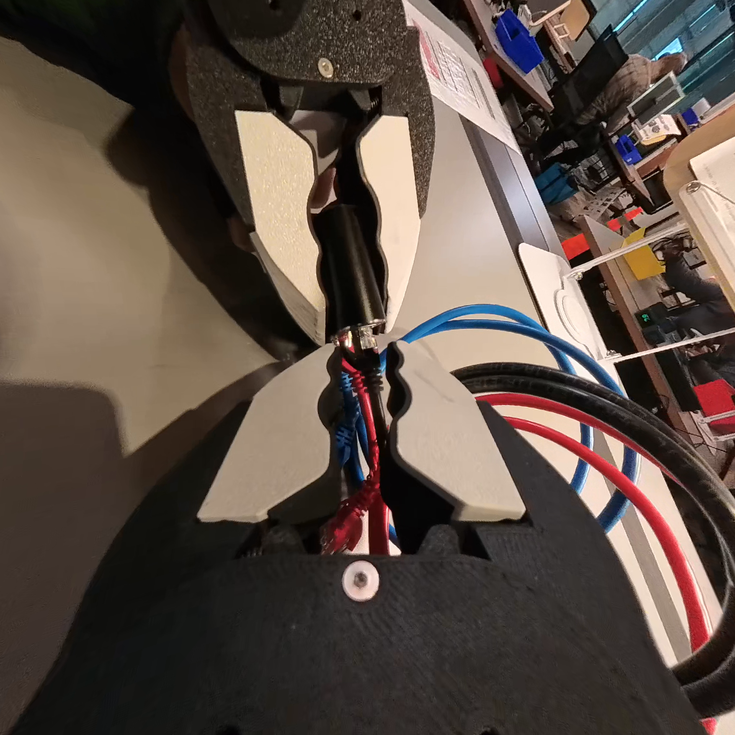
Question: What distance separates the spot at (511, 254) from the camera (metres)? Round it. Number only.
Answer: 0.41

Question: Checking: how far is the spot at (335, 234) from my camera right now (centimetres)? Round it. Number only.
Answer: 13

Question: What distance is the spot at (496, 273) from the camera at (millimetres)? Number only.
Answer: 368

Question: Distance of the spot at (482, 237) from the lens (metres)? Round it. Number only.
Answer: 0.38

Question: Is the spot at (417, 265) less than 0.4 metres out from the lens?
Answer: yes

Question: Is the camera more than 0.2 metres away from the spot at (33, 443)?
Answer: no

